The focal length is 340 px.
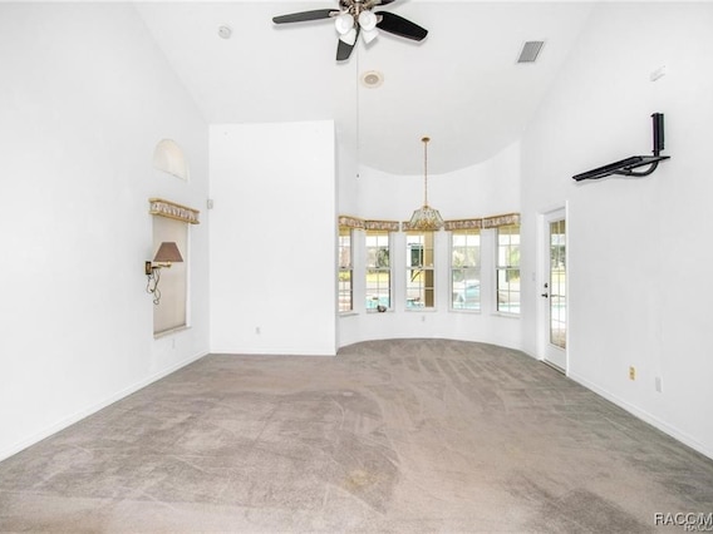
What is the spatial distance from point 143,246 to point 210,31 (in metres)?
2.58

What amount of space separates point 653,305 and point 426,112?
11.6ft

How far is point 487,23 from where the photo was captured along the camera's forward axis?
3730 millimetres

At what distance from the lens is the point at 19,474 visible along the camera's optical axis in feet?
6.99

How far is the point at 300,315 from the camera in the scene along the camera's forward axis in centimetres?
524

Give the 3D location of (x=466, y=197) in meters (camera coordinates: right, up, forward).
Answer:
(2.06, 1.32, 6.53)

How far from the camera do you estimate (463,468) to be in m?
2.30

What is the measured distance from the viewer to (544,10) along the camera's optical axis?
143 inches

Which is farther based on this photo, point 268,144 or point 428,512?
point 268,144

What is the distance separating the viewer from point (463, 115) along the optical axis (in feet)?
16.4

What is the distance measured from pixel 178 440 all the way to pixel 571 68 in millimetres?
5515

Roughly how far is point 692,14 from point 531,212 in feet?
9.00

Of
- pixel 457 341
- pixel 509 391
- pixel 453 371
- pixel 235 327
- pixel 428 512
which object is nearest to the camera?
pixel 428 512

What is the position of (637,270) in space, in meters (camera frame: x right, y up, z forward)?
(2.51, -0.03, 3.15)

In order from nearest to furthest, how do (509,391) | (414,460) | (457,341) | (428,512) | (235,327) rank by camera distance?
1. (428,512)
2. (414,460)
3. (509,391)
4. (235,327)
5. (457,341)

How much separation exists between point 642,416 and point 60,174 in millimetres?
5387

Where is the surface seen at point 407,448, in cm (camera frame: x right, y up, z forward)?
(37, -135, 255)

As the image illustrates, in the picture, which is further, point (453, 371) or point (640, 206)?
point (453, 371)

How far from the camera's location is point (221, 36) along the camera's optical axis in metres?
3.90

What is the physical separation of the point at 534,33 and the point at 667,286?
296cm

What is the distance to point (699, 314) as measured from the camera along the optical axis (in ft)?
8.40

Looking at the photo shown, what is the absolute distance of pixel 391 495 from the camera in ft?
6.56

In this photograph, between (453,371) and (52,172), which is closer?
(52,172)
